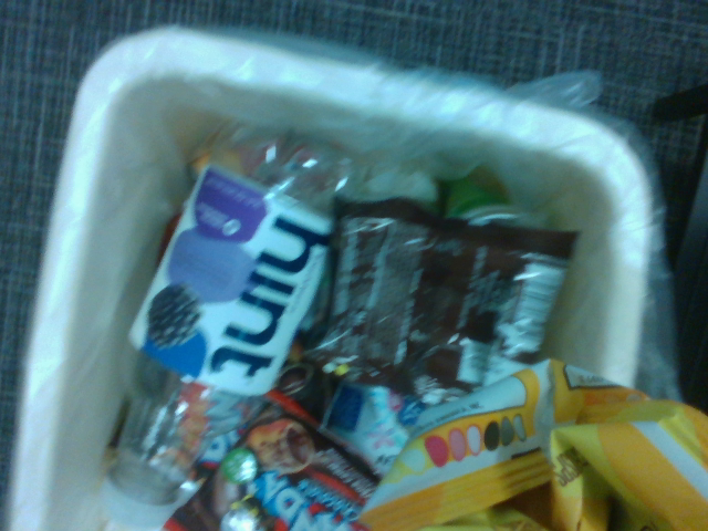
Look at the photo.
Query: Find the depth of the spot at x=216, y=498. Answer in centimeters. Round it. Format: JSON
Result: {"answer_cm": 32}
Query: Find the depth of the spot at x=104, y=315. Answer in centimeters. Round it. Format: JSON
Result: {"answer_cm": 28}
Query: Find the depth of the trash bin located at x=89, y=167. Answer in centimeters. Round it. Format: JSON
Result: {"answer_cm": 25}
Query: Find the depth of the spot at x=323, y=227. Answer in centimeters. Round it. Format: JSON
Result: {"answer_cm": 29}
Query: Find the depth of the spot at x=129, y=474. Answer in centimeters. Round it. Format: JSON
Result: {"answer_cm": 31}
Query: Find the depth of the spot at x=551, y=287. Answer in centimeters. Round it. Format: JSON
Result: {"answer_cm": 29}
